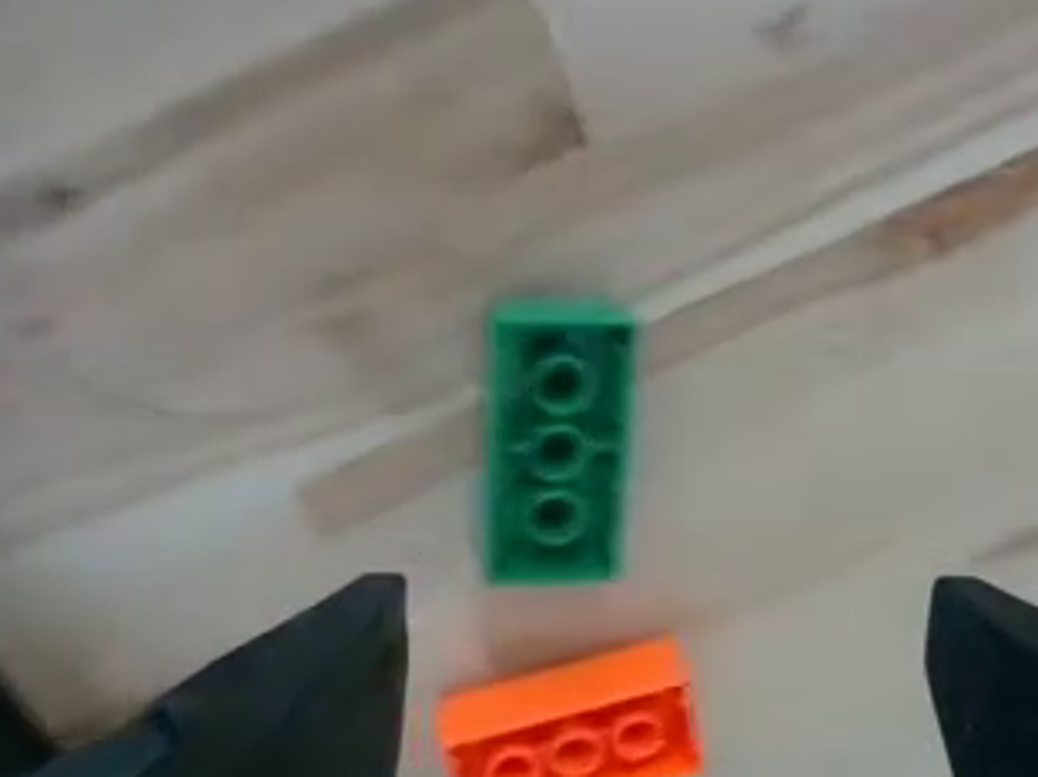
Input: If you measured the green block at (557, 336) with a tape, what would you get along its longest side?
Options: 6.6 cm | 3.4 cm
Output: 6.6 cm
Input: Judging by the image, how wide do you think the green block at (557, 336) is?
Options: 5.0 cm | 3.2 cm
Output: 3.2 cm
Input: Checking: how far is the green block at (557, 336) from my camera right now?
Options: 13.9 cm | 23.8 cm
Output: 23.8 cm
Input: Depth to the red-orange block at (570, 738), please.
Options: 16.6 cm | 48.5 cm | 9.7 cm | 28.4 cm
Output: 28.4 cm
